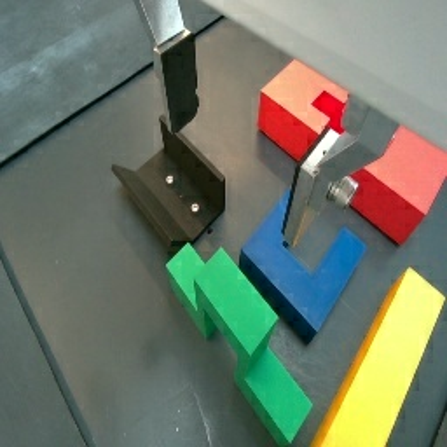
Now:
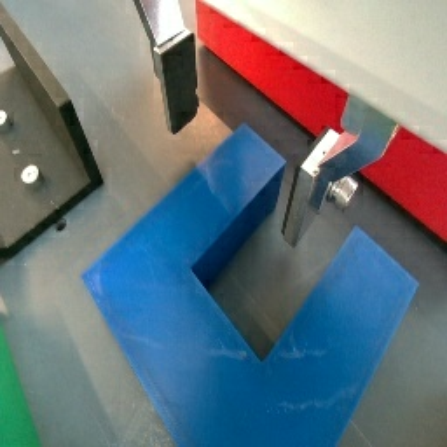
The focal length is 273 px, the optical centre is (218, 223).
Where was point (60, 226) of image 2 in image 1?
[208, 231]
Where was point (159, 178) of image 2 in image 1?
[251, 207]
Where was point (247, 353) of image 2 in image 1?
[306, 271]
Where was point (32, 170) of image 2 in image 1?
[195, 205]
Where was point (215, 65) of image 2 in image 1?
[269, 144]
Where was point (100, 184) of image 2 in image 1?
[222, 211]
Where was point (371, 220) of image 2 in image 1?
[351, 225]
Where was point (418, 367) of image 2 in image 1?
[369, 283]
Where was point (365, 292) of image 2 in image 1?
[347, 251]
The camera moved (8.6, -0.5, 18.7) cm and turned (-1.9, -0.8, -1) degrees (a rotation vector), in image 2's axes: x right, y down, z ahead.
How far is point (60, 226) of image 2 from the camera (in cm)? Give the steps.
Same point in image 1: (208, 231)
Lens distortion: small
With the camera's turn undone = (208, 231) rotated by (1.9, 0.8, 1) degrees = (212, 222)
Disparity in x = 212 - 60 = 152 px
Pixels from centre = 212 - 218 = -6 px
Depth = (focal length × move right - pixels from centre × move ahead) / disparity = (273 × 8.6 - (-6) × 18.7) / 152 = (2347.8 - (-112.2)) / 152 = 2460 / 152 = 16.2 cm
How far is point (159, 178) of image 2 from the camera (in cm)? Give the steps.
Same point in image 1: (251, 207)
Lens distortion: small, but non-square pixels can throw off triangulation
Depth by eye ≈ 17.2 cm
